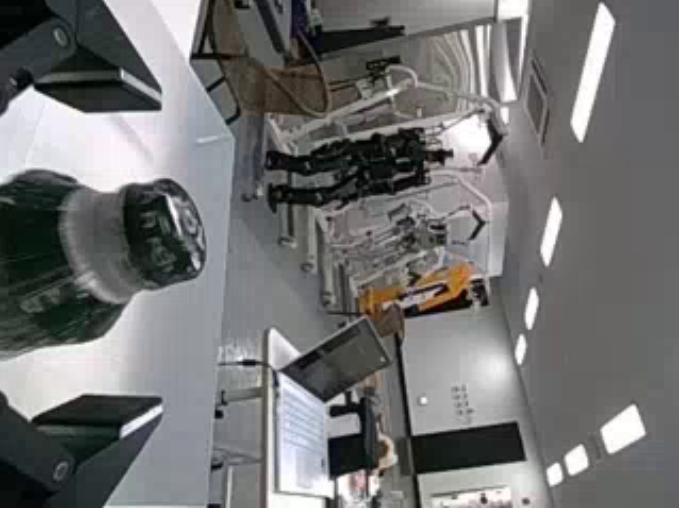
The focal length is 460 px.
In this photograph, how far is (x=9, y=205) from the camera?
5.26 inches

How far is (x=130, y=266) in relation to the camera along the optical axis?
13.6 cm

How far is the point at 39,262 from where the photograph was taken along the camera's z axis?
0.436ft

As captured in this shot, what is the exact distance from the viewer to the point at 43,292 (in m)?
0.135

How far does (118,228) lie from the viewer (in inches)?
5.26

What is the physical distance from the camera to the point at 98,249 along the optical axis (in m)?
0.134
